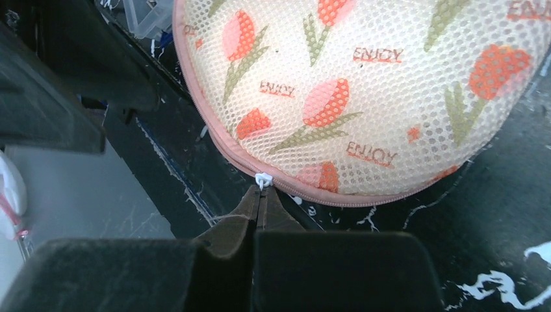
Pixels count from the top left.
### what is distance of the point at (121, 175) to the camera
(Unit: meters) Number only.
0.353

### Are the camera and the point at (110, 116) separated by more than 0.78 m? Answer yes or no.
No.

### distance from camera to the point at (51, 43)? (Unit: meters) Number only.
0.180

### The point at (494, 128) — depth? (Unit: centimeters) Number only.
10.8

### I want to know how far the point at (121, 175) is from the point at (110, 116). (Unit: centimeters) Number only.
8.1

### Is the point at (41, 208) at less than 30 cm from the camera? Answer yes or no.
No.

